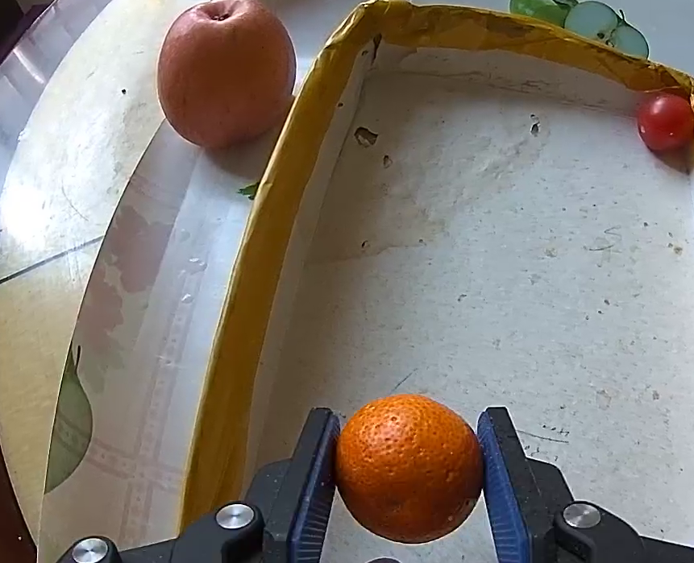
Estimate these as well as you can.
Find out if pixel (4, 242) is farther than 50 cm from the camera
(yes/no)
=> no
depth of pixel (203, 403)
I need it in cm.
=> about 13.6 cm
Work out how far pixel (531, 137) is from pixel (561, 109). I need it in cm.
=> about 2.9 cm
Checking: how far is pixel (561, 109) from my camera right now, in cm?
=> about 23.2 cm
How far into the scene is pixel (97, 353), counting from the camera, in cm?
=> about 16.9 cm
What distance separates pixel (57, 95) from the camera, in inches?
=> about 13.3 in
